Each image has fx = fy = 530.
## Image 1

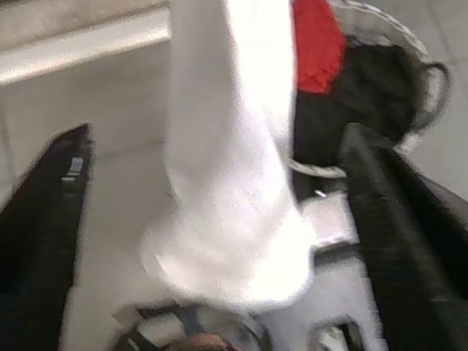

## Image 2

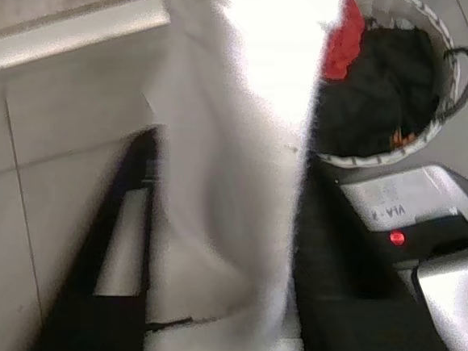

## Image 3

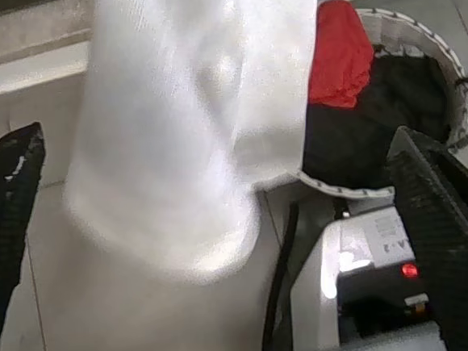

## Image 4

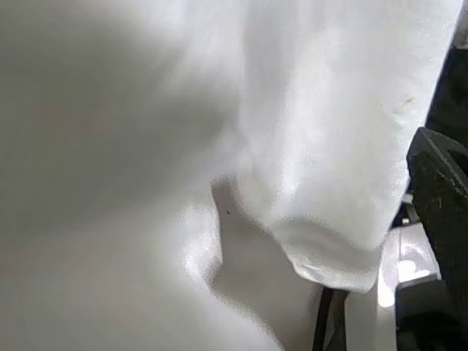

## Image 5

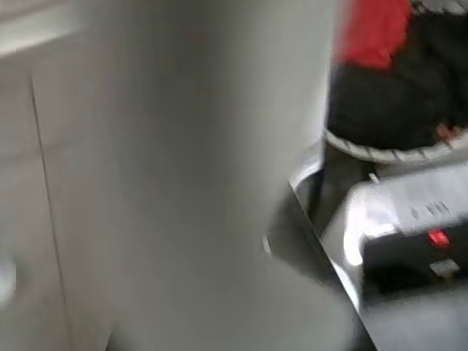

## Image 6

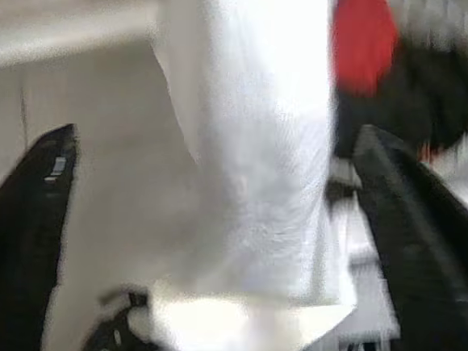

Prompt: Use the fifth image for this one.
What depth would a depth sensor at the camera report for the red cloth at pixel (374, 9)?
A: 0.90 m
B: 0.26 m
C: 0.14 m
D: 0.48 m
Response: A: 0.90 m

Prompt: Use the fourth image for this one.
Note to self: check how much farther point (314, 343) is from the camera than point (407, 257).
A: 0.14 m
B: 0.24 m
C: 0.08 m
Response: A: 0.14 m

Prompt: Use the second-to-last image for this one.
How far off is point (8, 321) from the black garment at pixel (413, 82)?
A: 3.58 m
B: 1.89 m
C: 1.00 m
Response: C: 1.00 m

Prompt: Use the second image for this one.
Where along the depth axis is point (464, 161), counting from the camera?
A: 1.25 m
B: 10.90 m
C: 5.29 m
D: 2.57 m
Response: A: 1.25 m

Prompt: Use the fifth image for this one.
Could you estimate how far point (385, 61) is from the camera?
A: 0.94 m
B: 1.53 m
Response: A: 0.94 m

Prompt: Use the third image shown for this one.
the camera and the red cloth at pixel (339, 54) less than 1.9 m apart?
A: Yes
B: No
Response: A: Yes

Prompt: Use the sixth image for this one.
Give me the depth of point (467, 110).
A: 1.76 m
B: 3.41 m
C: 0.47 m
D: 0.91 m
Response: D: 0.91 m

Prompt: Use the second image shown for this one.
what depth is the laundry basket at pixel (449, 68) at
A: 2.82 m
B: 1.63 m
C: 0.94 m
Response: C: 0.94 m

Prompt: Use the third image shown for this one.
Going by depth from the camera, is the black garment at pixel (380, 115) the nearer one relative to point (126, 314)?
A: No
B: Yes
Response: B: Yes

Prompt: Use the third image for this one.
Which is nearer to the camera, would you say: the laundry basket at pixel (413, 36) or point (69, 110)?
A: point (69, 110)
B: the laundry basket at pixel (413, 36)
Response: B: the laundry basket at pixel (413, 36)

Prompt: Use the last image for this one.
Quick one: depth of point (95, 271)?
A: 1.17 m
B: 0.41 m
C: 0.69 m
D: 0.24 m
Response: A: 1.17 m

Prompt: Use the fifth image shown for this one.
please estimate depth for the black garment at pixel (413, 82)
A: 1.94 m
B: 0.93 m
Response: B: 0.93 m

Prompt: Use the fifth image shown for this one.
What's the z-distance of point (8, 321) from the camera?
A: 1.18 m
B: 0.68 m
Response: A: 1.18 m

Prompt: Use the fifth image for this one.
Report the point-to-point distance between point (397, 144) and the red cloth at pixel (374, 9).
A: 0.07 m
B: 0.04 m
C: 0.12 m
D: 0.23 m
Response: D: 0.23 m

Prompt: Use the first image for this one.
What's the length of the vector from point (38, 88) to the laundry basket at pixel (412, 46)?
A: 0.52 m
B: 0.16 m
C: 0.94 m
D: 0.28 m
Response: C: 0.94 m

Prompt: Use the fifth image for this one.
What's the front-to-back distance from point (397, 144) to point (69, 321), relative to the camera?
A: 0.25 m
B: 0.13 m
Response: A: 0.25 m

